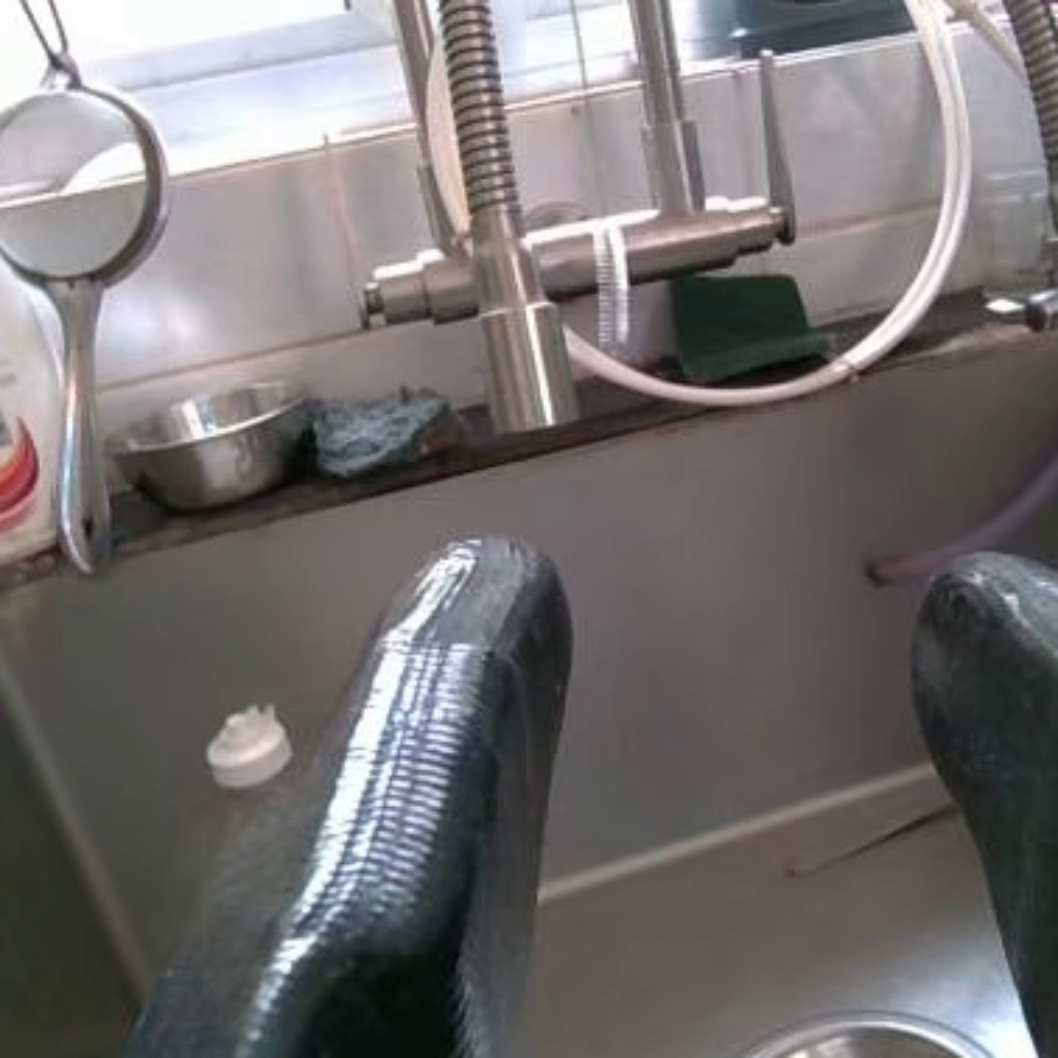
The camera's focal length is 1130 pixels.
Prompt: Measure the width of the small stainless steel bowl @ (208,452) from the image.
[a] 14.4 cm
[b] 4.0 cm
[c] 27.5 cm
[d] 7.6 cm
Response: d

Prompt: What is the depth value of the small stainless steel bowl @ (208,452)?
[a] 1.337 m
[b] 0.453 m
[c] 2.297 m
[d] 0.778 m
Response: b

